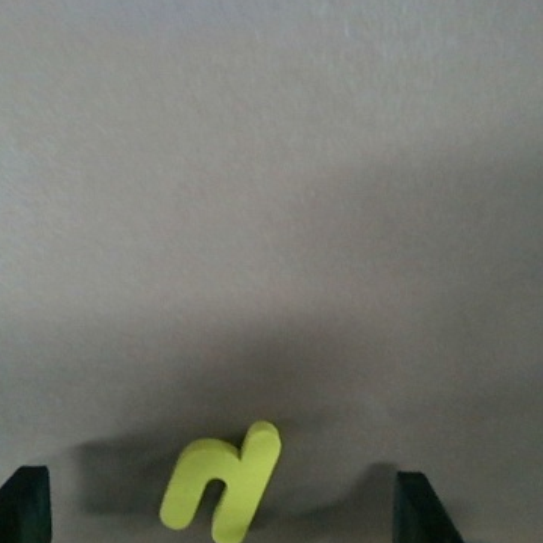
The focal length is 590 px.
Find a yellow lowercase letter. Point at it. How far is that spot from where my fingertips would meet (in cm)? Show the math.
Where the fingertips would meet: pixel (222, 498), depth ≈ 16.4 cm
Yellow lowercase letter: pixel (245, 484), depth ≈ 14.6 cm
Forward = object depth - fingertip depth = 14.6 - 16.4 = -1.8 cm
Right of the fingertips ≈ 0.7 cm
Down from the fingertips ≈ -1.0 cm
Distance = √(forward² + right² + down²) = √((-1.8)² + 0.7² + (-1.0)²) = 2.2 cm
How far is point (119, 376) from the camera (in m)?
0.150
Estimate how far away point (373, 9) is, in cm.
13.8
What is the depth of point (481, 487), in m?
0.155
